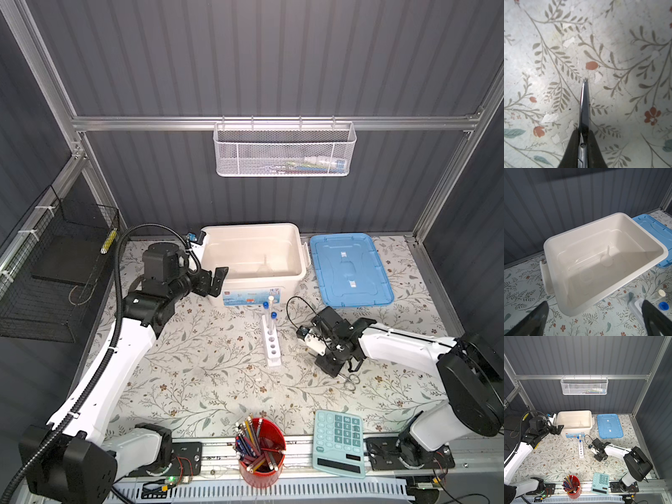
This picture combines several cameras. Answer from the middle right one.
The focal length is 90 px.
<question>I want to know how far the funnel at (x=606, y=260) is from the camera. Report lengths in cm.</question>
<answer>45.2 cm</answer>
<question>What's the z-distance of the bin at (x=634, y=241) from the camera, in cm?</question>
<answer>35.6 cm</answer>
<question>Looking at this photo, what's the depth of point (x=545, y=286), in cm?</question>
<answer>23.6 cm</answer>
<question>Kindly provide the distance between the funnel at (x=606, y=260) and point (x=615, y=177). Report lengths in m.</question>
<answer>0.362 m</answer>
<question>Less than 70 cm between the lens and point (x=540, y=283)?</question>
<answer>yes</answer>
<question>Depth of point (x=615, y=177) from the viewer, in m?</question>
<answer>0.428 m</answer>
